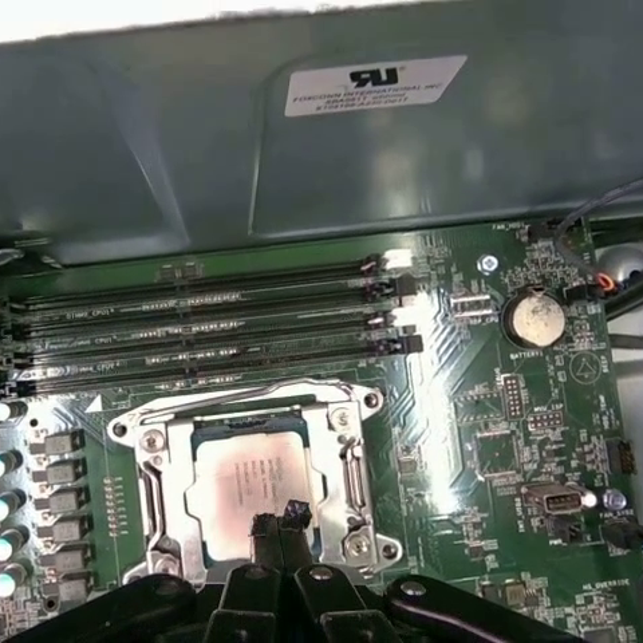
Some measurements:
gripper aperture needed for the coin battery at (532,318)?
2.4 cm.
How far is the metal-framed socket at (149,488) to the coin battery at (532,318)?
15.7 cm.
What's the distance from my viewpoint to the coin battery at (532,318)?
20.0 cm.
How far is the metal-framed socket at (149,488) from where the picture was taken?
19.4 cm.
